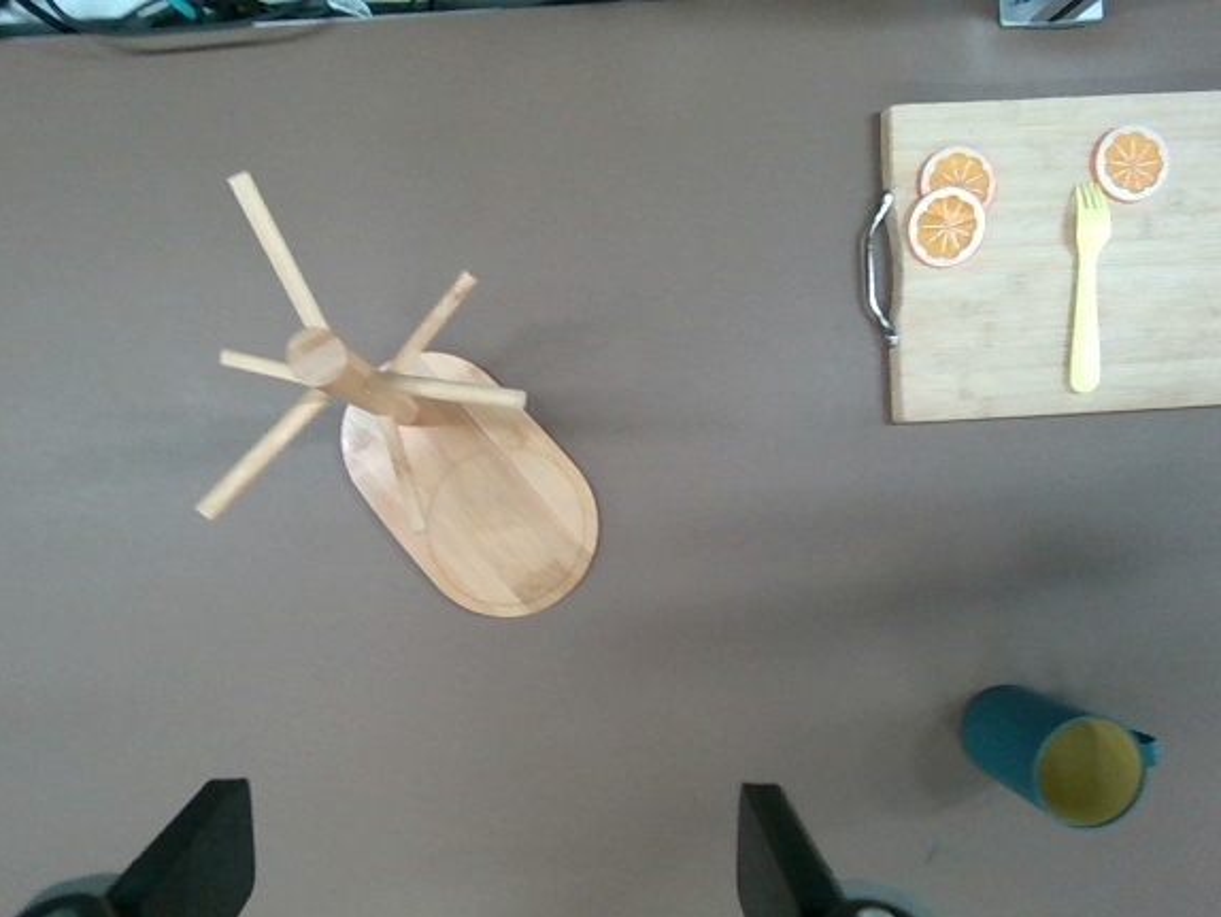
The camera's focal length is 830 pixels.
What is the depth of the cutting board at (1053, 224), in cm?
63.0
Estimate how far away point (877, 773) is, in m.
0.660
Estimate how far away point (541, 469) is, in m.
0.622
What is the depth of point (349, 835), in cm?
63.8
